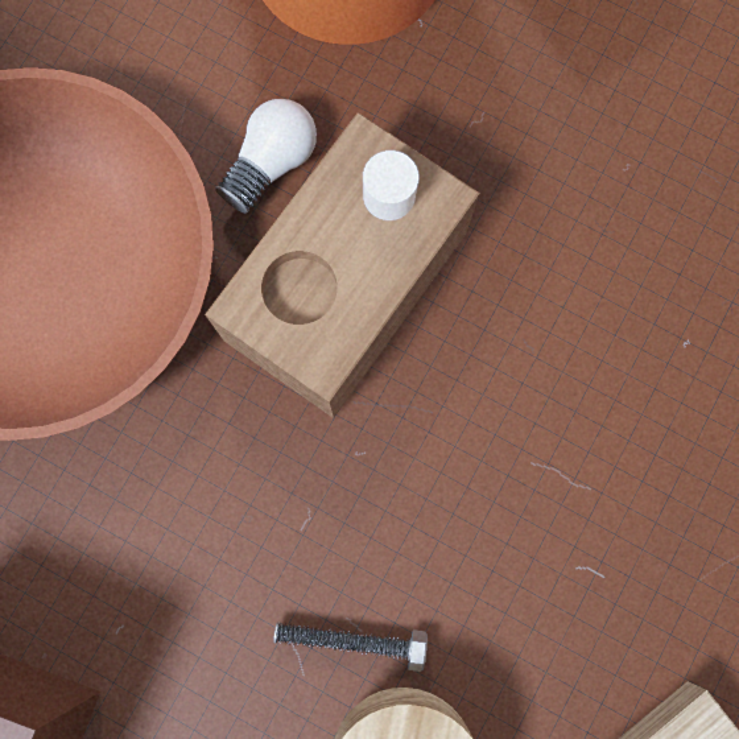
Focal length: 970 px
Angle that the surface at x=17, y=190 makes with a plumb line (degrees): 90°
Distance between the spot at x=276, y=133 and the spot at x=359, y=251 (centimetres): 5 centimetres
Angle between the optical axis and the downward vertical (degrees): 10°
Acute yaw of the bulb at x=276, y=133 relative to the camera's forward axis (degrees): 34°
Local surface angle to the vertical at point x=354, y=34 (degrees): 5°
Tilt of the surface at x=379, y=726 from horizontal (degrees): 0°
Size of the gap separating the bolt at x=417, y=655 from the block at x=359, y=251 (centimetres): 6 centimetres
